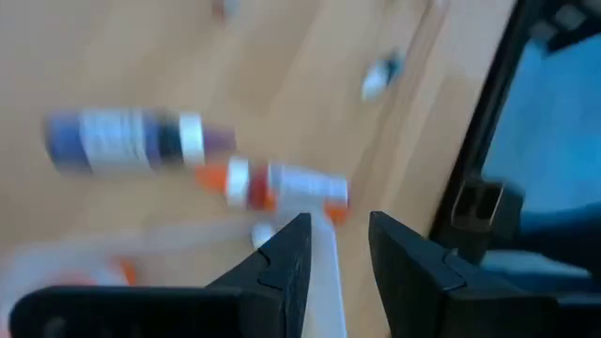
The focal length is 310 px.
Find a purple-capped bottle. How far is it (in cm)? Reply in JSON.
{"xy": [114, 139], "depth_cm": 20.3}
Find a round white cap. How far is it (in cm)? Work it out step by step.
Pixel: (191, 121)
Edges: (181, 140), (203, 137)
Span in pixels = sqrt((203 - 181)^2 + (140 - 137)^2) = 22 px
True span ≈ 1.6 cm
Distance from the camera = focal length * true span / span in pixels = 310 * 1.6 / 22 = 22.5 cm
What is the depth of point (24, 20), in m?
0.224
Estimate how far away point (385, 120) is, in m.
0.290
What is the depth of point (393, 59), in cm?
29.0
